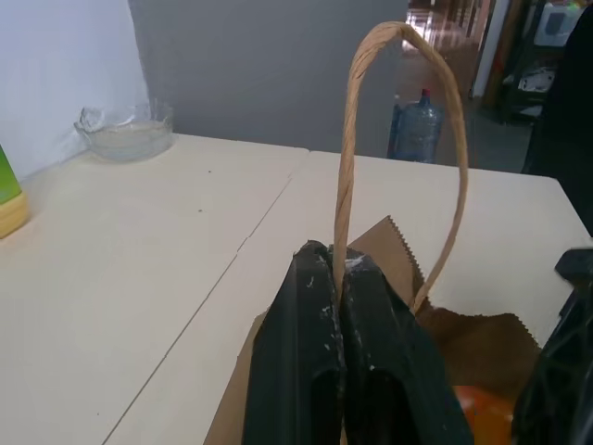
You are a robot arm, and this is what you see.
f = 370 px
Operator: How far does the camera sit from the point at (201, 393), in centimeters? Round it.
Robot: 27 cm
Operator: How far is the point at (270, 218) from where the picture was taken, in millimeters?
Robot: 467 mm
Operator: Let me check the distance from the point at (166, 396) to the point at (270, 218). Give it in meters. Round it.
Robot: 0.25 m
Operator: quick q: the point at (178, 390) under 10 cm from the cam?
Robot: Nope
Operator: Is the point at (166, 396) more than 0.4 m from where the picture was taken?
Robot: Nope
